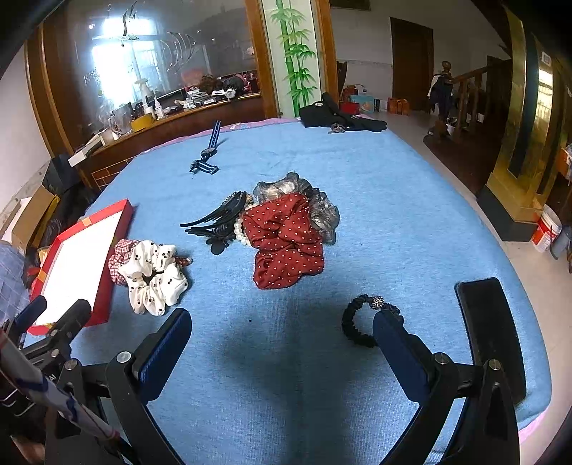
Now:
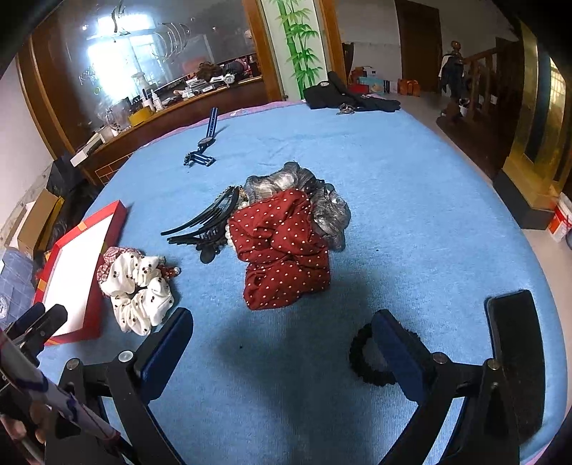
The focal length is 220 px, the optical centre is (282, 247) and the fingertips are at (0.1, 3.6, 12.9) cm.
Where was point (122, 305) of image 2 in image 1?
[139, 287]
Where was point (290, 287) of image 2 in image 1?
[293, 268]
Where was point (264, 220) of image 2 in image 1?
[273, 215]
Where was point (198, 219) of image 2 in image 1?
[211, 216]
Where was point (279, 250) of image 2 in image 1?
[285, 239]
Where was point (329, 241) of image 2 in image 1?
[323, 235]
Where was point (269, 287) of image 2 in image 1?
[276, 267]
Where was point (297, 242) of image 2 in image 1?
[300, 232]
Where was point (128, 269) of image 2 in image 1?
[147, 254]
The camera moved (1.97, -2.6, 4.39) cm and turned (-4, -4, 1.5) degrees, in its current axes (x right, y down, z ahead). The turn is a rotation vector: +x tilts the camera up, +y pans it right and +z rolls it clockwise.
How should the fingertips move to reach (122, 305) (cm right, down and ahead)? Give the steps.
Match in image 1: (139, 287)
Lens distortion: too large to triangulate
Depth by eye: about 18.1 cm
Right of the camera: about -16.8 cm
Down from the camera: about 6.2 cm
Offset = (right, down, depth) - fingertips = (-16.8, 6.2, 18.1) - (0.1, 3.6, 12.9) = (-16.9, 2.6, 5.2) cm
Between the fingers? no
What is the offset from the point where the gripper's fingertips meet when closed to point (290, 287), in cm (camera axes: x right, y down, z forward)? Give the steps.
Match in image 1: (293, 268)
Lens distortion: small
Without the rotation = (293, 268) rotated by (4, 4, -1.5) degrees = (309, 252)
Disparity in y = 252 - 287 = -35 px
Pixels from centre = 252 - 247 = 5 px
Depth = (focal length * move down - pixels from centre * move ahead) / disparity = (220 * (-2.6) - 5 * 4.39) / (-35) = (-572 - 21.95) / (-35) = -593.95 / (-35) = 17.0 cm
Right of the camera = (x - centre x) * depth / focal length = (290 - 282) * 17.0 / 220 = 0.6 cm
Down from the camera = (y - centre y) * depth / focal length = (287 - 247) * 17.0 / 220 = 3.1 cm
Offset = (right, down, depth) - fingertips = (0.6, 3.1, 17.0) - (0.1, 3.6, 12.9) = (0.5, -0.5, 4.1) cm
Between the fingers? no
